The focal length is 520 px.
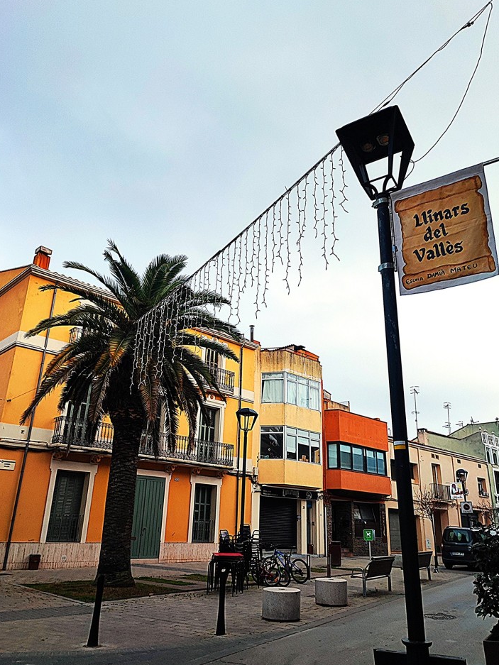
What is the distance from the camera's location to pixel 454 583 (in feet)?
55.6

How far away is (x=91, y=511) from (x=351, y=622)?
537 inches

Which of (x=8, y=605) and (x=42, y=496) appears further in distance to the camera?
(x=42, y=496)

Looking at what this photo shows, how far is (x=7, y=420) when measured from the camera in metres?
18.9

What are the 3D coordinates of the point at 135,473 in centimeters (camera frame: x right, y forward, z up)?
(-289, 1339, -358)

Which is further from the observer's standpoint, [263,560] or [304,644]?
[263,560]

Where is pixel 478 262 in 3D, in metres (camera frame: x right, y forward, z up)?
(1.93, 4.41, 0.59)

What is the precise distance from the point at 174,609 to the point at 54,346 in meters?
13.2

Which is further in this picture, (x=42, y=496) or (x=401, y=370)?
(x=42, y=496)

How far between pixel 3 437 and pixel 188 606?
36.4ft

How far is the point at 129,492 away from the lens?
43.3 feet

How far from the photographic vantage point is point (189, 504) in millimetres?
23856

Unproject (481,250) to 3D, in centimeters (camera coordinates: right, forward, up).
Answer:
(196, 442, 69)

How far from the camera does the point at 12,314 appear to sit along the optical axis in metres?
21.0

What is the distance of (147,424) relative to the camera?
14.6m

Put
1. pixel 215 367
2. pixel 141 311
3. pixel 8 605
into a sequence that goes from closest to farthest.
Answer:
pixel 8 605 → pixel 141 311 → pixel 215 367

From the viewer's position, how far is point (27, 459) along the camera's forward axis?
749 inches

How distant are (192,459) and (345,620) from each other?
49.3ft

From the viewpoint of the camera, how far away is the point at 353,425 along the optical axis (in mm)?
32580

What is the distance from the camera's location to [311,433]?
29715mm

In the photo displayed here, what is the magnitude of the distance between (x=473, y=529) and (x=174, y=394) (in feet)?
56.1

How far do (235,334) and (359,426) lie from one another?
2217 cm

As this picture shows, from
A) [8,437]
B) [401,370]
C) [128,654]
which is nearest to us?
[401,370]
